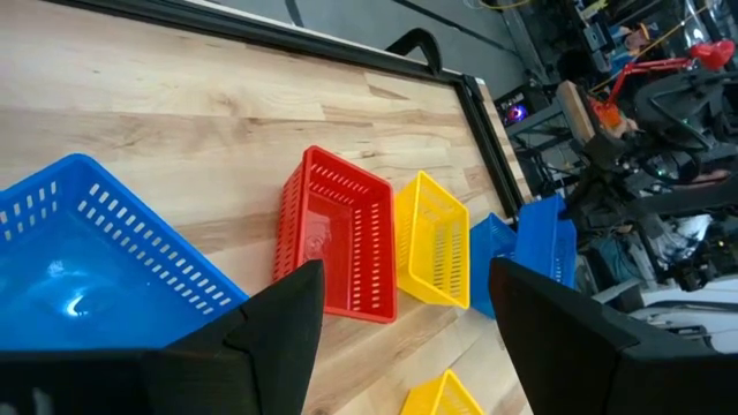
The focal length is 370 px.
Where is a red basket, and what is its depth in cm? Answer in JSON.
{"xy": [338, 242], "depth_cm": 41.8}
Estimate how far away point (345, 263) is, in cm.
41.3
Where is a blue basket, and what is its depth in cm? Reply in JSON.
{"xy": [92, 259], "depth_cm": 25.8}
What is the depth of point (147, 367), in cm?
3.6
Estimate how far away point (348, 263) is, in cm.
41.5
